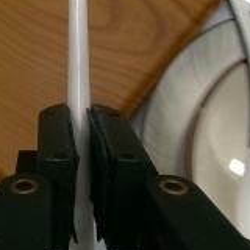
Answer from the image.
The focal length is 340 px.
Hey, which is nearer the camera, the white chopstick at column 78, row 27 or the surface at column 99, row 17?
The white chopstick at column 78, row 27.
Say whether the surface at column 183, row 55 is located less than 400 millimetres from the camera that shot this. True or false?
True.
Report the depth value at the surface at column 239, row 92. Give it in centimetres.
14.0 centimetres.
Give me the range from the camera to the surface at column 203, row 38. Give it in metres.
0.194 metres.
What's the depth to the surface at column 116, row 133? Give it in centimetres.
8.6 centimetres.
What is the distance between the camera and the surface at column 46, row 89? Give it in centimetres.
19.8 centimetres.
